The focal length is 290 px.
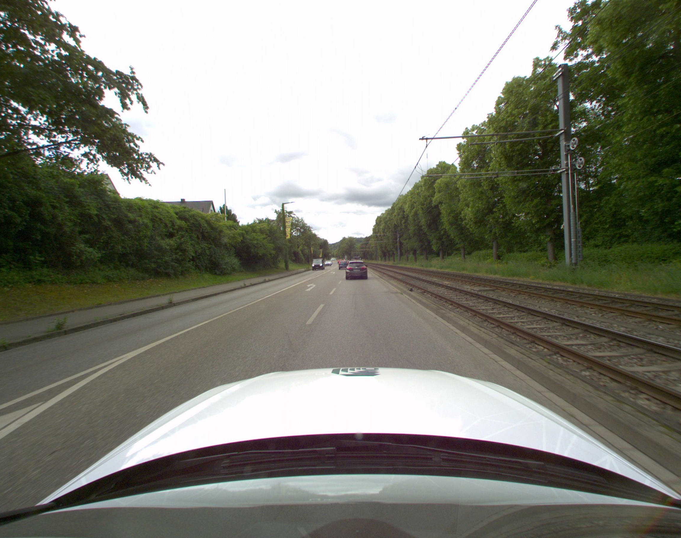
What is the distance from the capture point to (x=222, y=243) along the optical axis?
27585mm

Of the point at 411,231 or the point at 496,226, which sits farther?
the point at 411,231

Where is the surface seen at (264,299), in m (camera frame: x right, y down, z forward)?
(-3.16, 1.26, 12.27)

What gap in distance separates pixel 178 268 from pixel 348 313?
16620mm

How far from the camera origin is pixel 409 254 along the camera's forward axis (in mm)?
72429

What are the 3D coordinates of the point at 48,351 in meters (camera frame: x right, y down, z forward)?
(-5.82, 1.62, 6.08)

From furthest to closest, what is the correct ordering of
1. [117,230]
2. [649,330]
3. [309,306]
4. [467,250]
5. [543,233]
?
[467,250] → [543,233] → [117,230] → [309,306] → [649,330]

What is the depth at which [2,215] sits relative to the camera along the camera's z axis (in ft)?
36.5

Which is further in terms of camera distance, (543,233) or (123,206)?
(543,233)

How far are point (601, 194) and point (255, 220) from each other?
1425 inches

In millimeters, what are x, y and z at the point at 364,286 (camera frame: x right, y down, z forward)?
(1411, 960, 16575)

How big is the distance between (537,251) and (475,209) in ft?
20.8

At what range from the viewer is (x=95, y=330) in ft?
26.3

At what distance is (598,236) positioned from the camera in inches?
640

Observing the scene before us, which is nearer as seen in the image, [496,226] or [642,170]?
[642,170]

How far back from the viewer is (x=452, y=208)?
107ft

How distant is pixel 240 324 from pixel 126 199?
48.2 feet

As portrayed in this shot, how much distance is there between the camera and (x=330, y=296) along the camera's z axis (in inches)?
469

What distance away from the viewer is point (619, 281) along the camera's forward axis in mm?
11330

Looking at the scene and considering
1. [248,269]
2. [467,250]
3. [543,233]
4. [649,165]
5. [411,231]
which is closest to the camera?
[649,165]

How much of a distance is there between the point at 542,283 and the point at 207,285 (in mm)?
20310

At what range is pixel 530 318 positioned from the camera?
7.32 metres

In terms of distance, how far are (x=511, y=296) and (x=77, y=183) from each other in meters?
20.2
